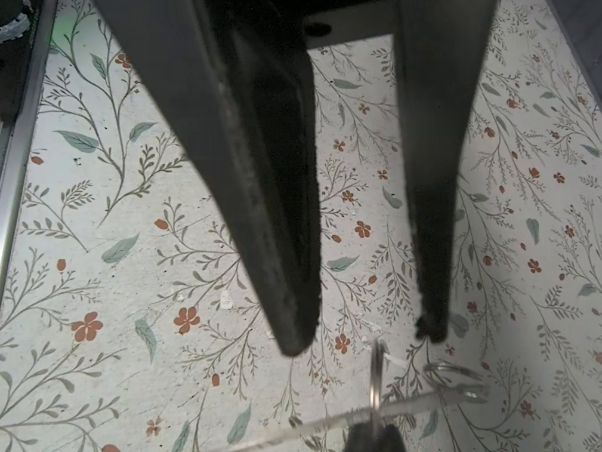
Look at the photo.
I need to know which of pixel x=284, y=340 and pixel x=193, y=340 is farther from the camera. Pixel x=193, y=340.
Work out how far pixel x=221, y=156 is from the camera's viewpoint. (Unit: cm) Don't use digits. Seven centimetres.
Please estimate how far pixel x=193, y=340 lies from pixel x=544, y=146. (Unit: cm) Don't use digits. Forty-seven centimetres.
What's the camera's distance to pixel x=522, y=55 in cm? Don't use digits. Fifty-seven centimetres.
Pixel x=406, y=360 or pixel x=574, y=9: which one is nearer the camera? Pixel x=406, y=360.
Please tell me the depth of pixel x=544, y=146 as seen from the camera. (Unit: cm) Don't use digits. Forty-nine centimetres.
